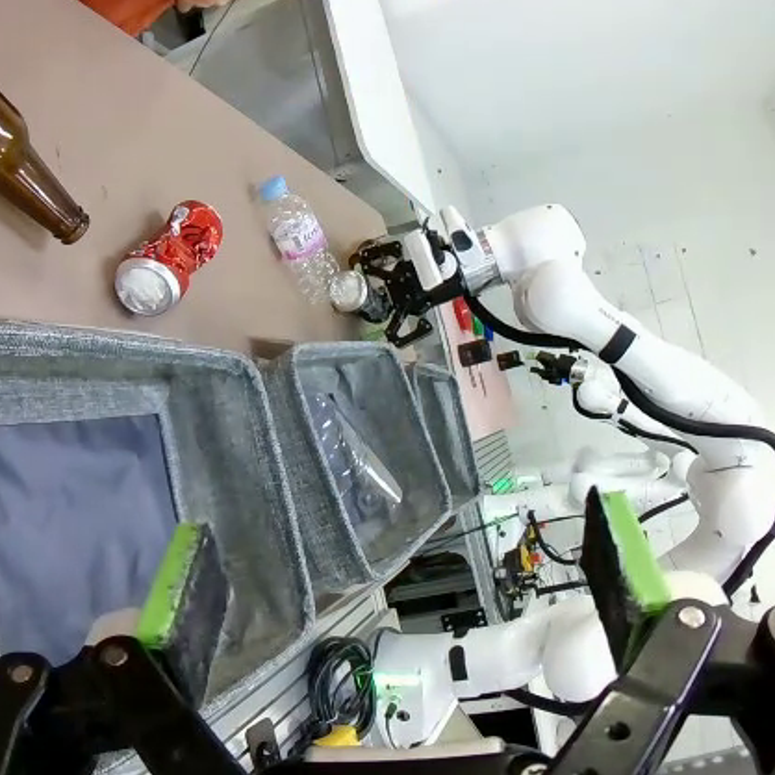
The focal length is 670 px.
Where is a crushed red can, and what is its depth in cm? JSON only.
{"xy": [154, 273], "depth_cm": 47.9}
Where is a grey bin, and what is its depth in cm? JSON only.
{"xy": [154, 408], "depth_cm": 49.6}
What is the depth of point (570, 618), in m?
0.94
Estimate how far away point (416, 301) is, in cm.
92.3
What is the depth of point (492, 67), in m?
2.40
